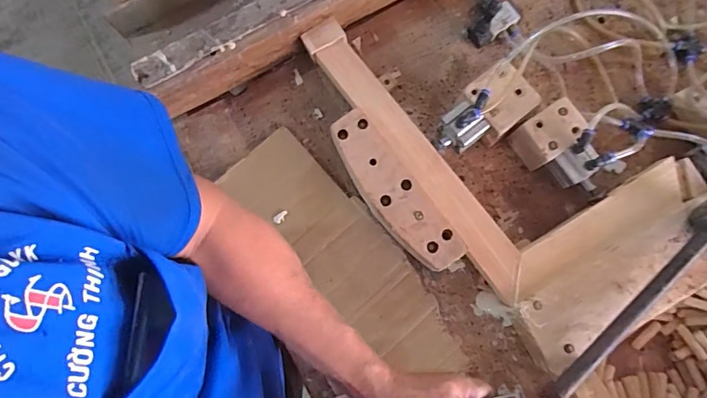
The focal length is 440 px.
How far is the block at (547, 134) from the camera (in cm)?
64.4
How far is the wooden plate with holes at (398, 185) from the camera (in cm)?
60.5
